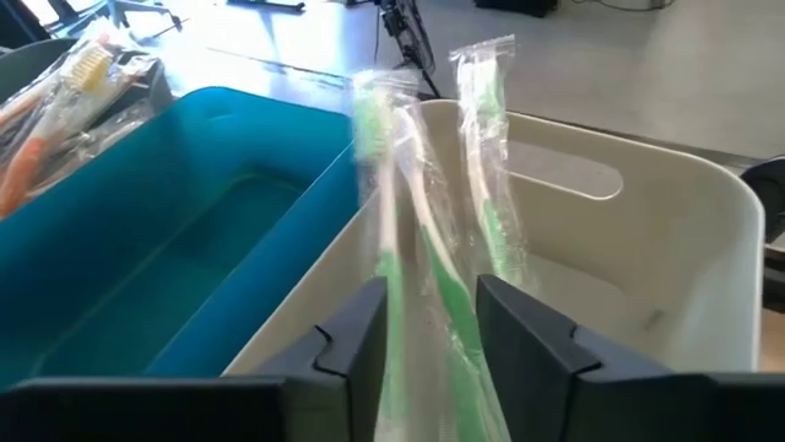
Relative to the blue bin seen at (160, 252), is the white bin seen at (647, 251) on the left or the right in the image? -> right
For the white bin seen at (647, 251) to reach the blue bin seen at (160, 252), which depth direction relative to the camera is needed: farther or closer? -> farther
